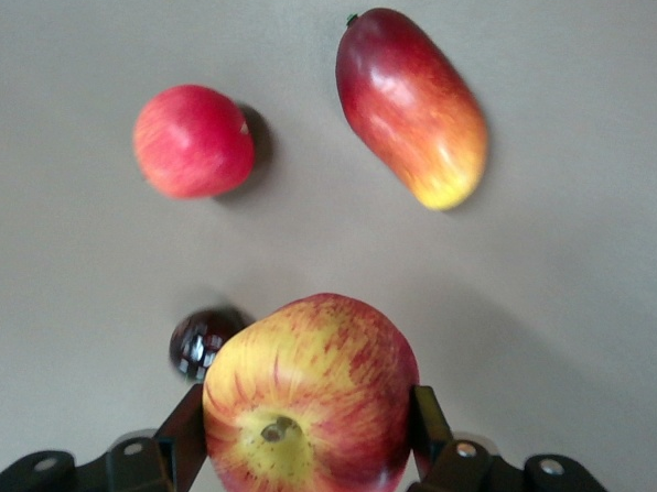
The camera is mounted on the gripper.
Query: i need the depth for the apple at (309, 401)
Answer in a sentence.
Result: From the viewpoint of this photo, the apple at (309, 401) is 11.8 centimetres away.
